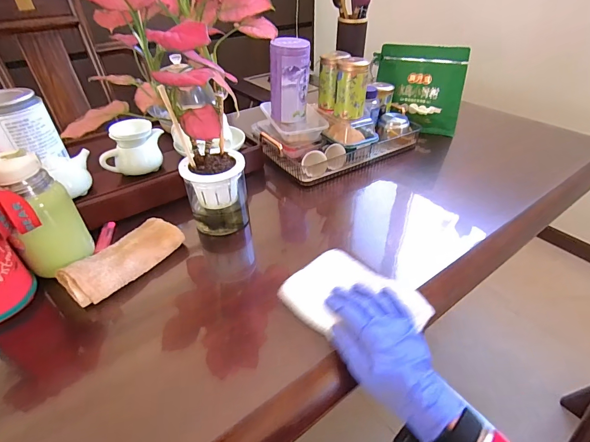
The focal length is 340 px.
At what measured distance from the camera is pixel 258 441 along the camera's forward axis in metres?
0.364

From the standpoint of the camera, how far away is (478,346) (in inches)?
45.66

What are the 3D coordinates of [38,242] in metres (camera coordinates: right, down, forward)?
(-0.366, 0.031, 0.483)

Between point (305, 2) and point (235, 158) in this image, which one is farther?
point (305, 2)

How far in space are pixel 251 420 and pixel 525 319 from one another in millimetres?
1194

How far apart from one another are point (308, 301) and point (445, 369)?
3.374ft

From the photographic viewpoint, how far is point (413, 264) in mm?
2256

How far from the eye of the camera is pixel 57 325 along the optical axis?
56.1cm

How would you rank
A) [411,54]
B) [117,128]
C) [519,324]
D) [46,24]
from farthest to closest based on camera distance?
[519,324]
[46,24]
[411,54]
[117,128]

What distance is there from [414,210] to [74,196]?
1.997m

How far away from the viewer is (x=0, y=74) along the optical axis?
102.4cm

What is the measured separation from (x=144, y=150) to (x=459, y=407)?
64.2 cm

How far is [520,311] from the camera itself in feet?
3.931

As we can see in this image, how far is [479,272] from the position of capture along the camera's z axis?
534 mm

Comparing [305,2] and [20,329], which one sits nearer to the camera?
[20,329]

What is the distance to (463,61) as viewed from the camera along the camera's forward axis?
81.6 centimetres

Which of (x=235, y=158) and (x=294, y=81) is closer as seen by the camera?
(x=235, y=158)

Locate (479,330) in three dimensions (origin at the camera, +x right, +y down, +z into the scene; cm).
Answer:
(63.8, 37.8, 116.2)

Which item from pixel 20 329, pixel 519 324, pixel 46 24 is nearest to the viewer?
pixel 20 329

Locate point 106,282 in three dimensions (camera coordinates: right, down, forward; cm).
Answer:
(-26.5, 8.7, 47.6)

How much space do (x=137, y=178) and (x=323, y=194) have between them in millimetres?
386

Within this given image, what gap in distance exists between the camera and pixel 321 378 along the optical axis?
1.319ft

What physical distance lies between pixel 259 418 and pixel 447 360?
108.5 cm
